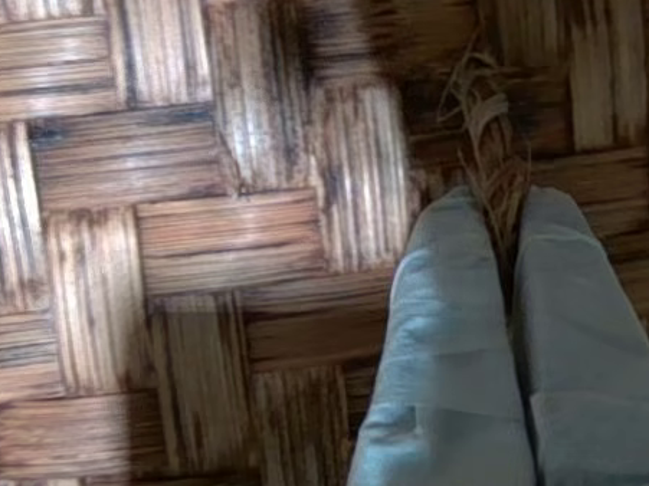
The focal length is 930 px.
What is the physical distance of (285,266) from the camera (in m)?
0.157

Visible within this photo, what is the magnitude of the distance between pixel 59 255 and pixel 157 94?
1.23 inches

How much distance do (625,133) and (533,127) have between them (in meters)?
0.015

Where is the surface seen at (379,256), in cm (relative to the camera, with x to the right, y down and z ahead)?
(1.0, 0.2, 15.5)

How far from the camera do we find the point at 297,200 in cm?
15.6

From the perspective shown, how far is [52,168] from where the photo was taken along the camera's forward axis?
0.504 feet

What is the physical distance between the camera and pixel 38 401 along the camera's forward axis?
16.3 cm

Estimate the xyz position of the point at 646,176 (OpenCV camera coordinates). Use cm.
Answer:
(5.3, -1.1, 14.7)

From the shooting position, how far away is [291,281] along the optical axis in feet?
0.516

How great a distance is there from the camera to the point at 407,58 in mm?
150

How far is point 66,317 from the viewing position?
160mm

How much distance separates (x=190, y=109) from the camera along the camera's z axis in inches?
5.99

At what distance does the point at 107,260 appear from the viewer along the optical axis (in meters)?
0.158

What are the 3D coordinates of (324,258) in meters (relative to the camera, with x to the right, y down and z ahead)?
(0.000, 0.002, 0.156)
